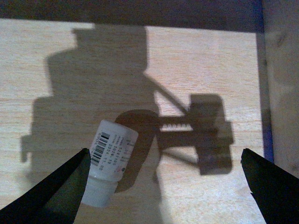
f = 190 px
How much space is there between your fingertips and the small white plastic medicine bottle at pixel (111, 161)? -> 1.6 in
